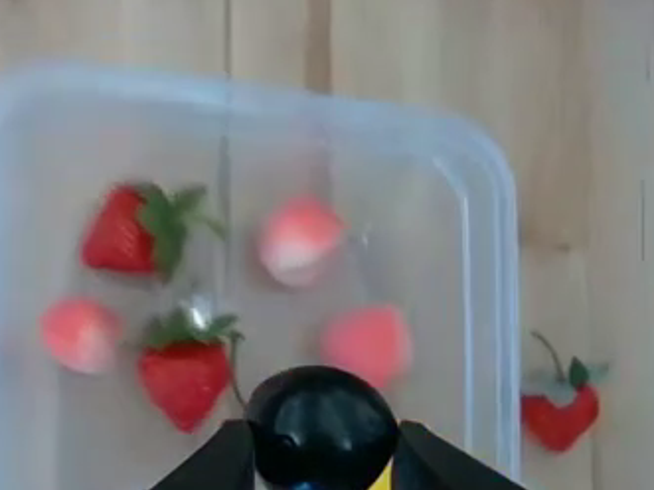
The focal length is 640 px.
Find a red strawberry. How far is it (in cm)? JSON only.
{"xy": [184, 364], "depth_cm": 21.4}
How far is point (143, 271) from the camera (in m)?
0.231
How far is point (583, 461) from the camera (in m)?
0.296
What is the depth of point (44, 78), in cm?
17.7
